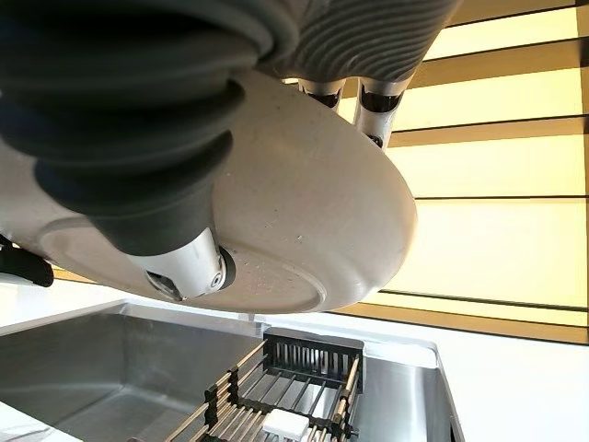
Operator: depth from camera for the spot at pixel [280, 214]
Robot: 10 centimeters
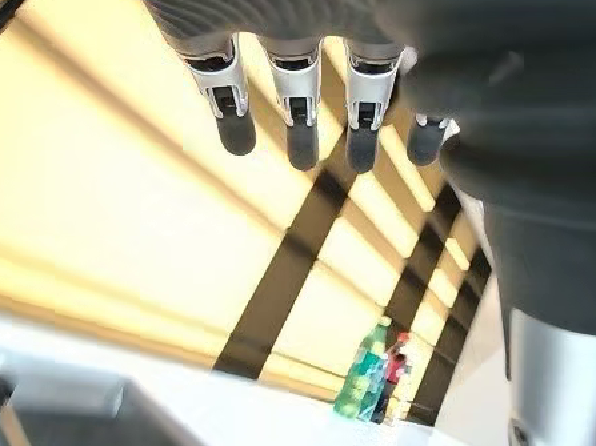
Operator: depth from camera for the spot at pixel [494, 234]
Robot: 7 centimeters
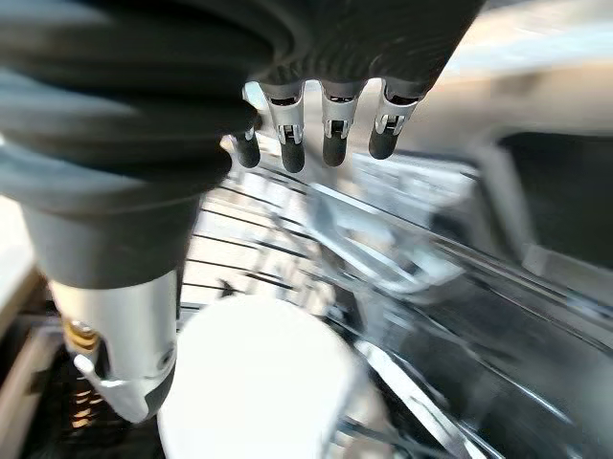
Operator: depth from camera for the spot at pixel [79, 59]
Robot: 4 centimeters
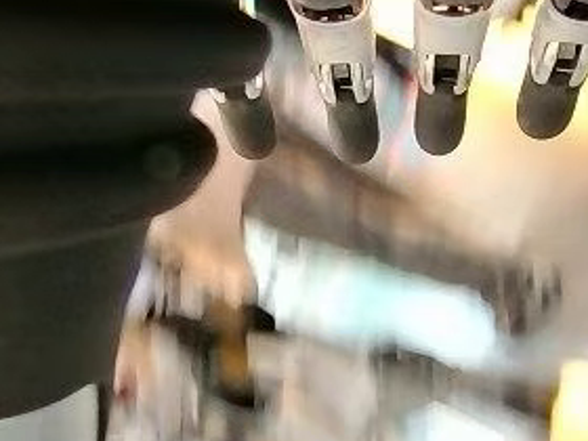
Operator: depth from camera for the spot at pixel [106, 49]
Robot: 6 centimeters
